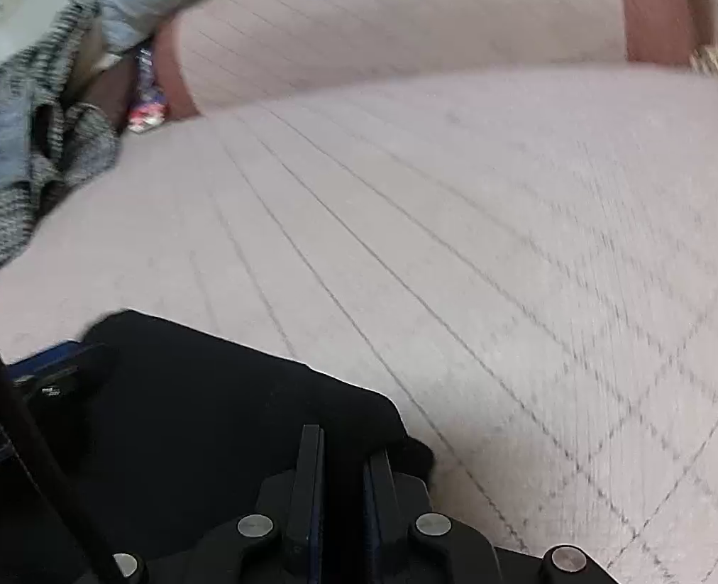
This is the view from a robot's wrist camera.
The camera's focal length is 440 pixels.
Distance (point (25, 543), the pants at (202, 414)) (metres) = 0.120
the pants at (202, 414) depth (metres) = 0.167
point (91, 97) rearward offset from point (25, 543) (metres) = 0.418
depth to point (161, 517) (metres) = 0.143
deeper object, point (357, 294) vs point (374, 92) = point (374, 92)
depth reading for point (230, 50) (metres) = 0.505
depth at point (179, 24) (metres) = 0.504
